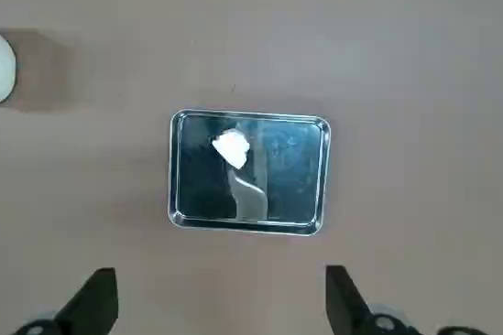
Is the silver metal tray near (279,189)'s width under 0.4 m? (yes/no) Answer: yes
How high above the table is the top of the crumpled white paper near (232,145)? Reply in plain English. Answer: The top of the crumpled white paper near (232,145) is 0.020 m above the table.
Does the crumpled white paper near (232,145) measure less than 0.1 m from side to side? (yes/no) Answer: yes
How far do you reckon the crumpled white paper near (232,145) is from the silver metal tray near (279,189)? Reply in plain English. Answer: In the real scene, the crumpled white paper near (232,145) and the silver metal tray near (279,189) are separated by 0.112 m, point to point.
